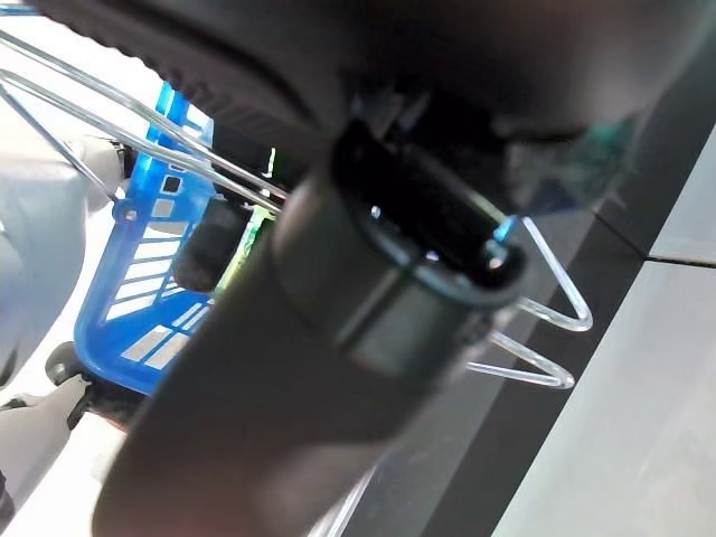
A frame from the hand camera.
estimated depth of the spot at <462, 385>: 48.8 centimeters
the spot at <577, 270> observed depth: 51.3 centimeters
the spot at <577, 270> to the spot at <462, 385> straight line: 25.2 centimeters
